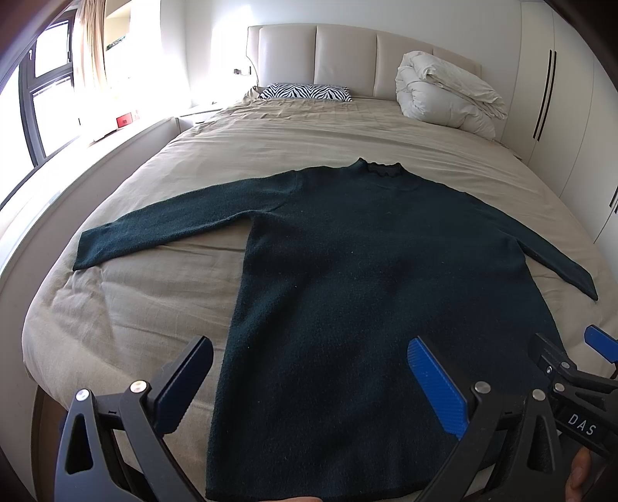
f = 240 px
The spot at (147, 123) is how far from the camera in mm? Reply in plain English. It's 1219 millimetres away.
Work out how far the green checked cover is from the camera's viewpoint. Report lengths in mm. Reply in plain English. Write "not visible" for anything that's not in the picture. not visible
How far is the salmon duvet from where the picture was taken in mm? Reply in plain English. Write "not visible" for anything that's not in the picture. not visible
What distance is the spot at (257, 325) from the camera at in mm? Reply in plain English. Roughly 221 millimetres from the viewpoint.
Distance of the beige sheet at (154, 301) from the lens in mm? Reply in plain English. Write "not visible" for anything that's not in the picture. That's 229 millimetres.
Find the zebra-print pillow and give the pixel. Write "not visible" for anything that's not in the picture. (304, 92)
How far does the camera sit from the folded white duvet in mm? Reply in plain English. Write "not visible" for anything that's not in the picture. 861 millimetres, roughly.
